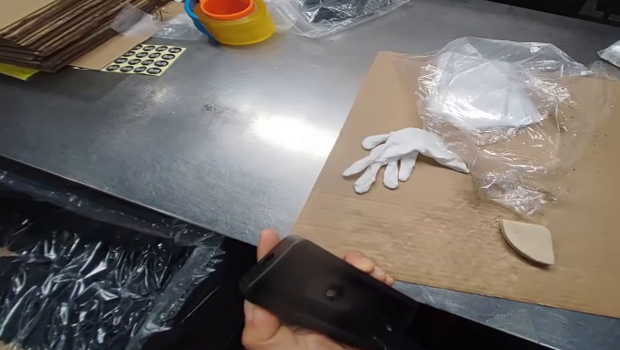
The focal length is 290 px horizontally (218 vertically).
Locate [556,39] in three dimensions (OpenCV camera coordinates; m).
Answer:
(0.431, -0.325, 0.397)

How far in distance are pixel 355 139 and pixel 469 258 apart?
0.236 meters

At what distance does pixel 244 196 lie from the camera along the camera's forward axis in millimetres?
391

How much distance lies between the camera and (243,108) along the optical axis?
1.512 ft

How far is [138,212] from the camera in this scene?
1.534 feet

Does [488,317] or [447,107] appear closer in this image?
[488,317]

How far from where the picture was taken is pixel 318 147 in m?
0.397

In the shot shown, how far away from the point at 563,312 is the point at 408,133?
0.301m

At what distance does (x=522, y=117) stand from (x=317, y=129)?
290mm

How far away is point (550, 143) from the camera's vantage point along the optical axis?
0.316 metres

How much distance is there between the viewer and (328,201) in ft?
1.173

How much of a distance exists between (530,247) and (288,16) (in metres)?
0.602

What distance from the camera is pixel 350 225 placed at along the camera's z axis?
337mm

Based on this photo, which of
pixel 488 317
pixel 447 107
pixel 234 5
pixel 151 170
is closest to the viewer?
pixel 488 317

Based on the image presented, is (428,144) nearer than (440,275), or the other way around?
(440,275)

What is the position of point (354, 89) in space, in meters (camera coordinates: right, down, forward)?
(0.065, -0.175, 0.439)

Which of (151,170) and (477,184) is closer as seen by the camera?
(477,184)

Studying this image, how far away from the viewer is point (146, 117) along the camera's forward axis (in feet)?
1.592

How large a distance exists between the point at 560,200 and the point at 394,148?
0.717 ft

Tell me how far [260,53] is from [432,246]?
0.485 m

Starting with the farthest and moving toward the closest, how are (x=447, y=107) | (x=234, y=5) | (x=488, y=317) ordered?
(x=234, y=5)
(x=447, y=107)
(x=488, y=317)

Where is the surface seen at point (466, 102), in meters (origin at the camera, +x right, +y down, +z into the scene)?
(0.212, -0.134, 0.357)

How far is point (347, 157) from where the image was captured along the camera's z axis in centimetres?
37.8
